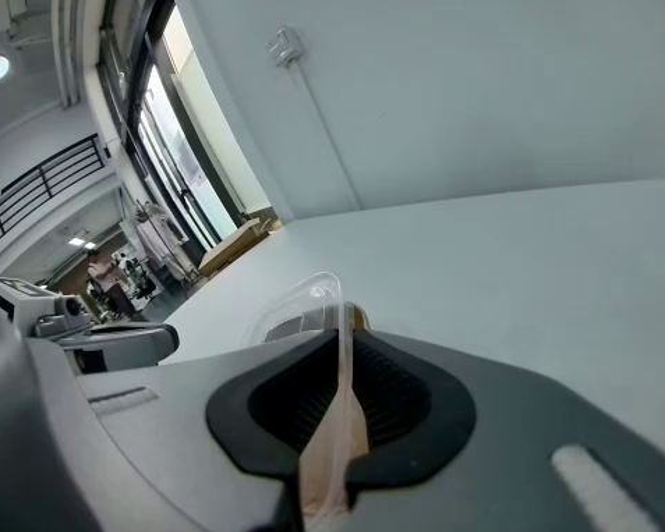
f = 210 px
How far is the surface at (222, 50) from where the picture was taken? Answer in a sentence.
Along the camera's viewing axis, the surface at (222, 50) is 44.7 centimetres out.
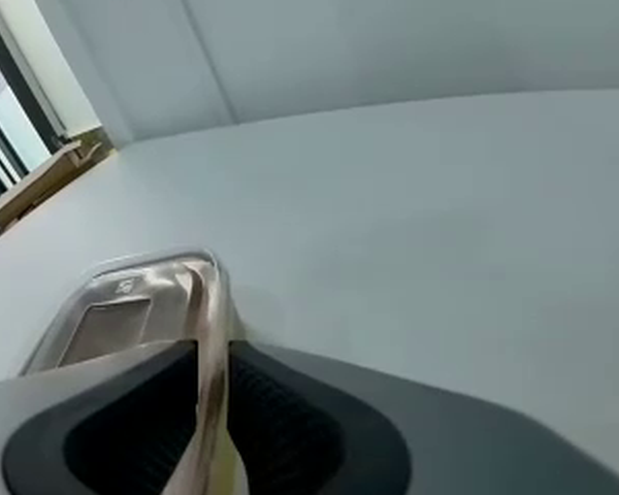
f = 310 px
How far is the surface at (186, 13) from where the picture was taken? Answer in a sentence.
Along the camera's viewing axis, the surface at (186, 13) is 41.1 centimetres out.
